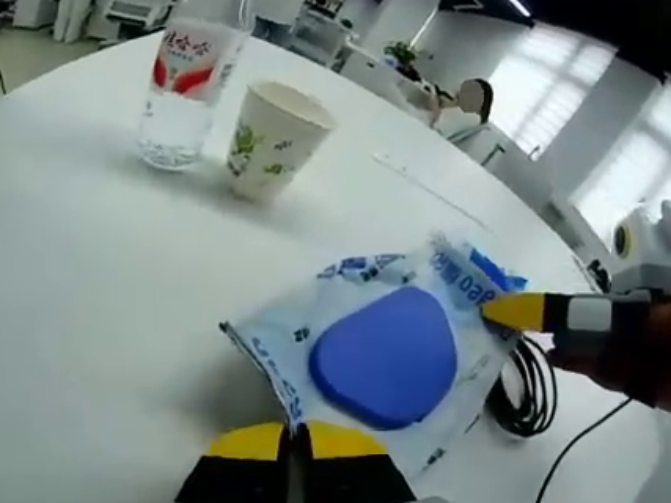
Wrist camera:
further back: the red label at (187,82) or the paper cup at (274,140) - the paper cup
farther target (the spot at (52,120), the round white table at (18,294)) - the spot at (52,120)
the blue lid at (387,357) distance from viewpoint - 17.1cm
